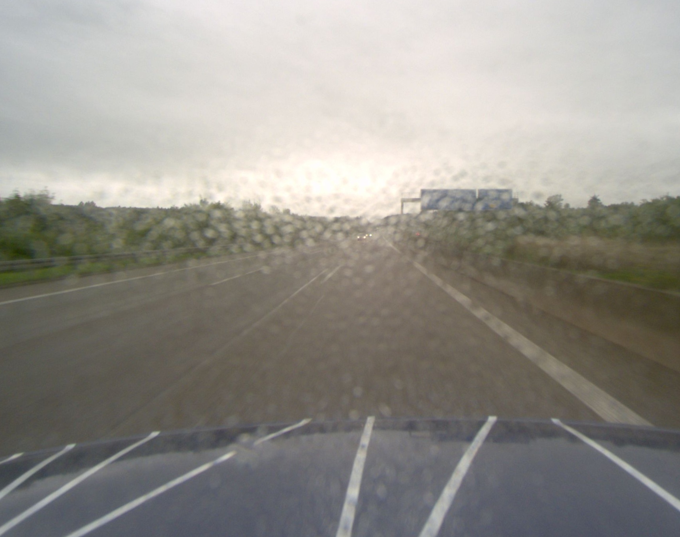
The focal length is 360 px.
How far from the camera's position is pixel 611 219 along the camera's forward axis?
4520cm

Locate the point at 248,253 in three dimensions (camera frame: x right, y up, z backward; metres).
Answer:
(-7.79, 1.42, -32.42)

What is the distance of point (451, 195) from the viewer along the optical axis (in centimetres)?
5763

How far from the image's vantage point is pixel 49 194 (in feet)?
100

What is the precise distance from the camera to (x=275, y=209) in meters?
71.1

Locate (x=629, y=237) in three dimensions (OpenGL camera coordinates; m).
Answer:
(32.63, 3.46, -37.19)

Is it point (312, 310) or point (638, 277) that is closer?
point (638, 277)

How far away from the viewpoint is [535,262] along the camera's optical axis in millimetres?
7635

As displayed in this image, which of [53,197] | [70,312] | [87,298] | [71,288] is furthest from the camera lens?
[53,197]

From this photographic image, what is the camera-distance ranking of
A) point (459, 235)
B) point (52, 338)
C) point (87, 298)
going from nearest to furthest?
1. point (52, 338)
2. point (87, 298)
3. point (459, 235)

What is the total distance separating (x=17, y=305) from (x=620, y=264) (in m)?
13.4

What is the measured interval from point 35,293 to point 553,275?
14.9 meters

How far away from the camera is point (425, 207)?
58339 mm

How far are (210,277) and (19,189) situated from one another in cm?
2330

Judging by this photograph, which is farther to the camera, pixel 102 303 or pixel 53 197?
pixel 53 197

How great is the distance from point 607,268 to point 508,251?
4972 millimetres

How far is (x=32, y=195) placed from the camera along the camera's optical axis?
28.8 meters

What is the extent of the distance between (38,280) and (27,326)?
816 centimetres

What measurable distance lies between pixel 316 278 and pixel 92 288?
24.7 feet

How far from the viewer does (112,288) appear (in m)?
13.1

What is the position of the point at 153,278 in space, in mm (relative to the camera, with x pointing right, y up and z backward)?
(-7539, -324, -15667)

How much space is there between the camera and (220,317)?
25.9 feet

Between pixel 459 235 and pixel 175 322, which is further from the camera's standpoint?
pixel 459 235
